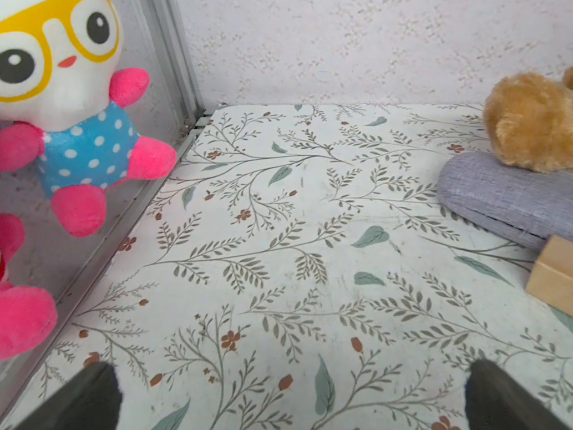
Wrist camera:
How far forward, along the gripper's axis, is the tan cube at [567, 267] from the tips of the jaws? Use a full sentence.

To be level with the tan cube at [567, 267], the gripper must still advance 108 millimeters.

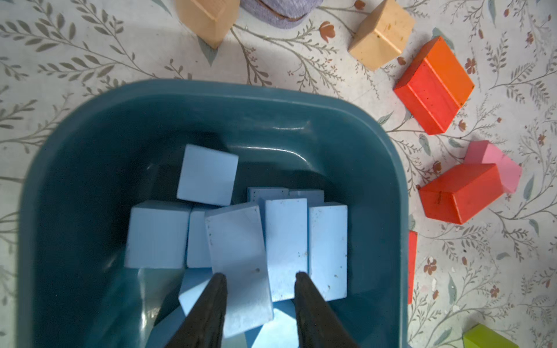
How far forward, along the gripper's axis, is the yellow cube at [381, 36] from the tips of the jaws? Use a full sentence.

To be level with the yellow cube at [381, 36], the gripper must still advance 102 millimeters.

